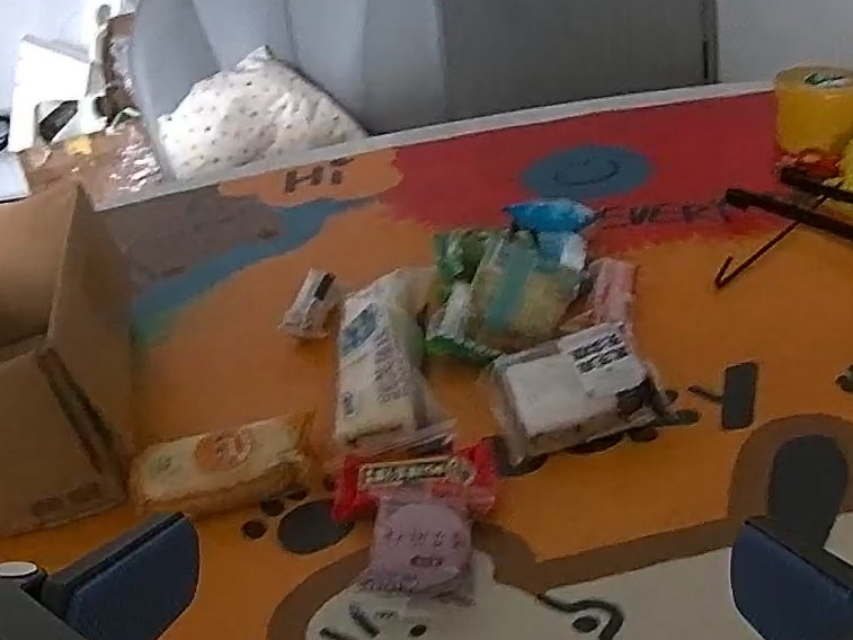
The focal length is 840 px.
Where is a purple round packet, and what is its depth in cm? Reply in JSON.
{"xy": [426, 544], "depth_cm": 32.2}
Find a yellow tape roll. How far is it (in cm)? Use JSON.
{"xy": [824, 110], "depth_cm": 54.3}
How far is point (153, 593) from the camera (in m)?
0.110
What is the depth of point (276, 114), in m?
1.135
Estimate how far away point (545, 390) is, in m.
0.383
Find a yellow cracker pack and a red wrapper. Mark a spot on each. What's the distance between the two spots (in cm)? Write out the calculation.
Yellow cracker pack: at (223, 465), depth ≈ 37.3 cm
Red wrapper: at (418, 477), depth ≈ 35.5 cm
Difference across the image ≈ 9.1 cm
Depth difference = 37.3 - 35.5 = 1.8 cm
Distance = sqrt(difference across the image^2 + depth difference^2) = sqrt(9.1^2 + 1.8^2) = 9.3 cm
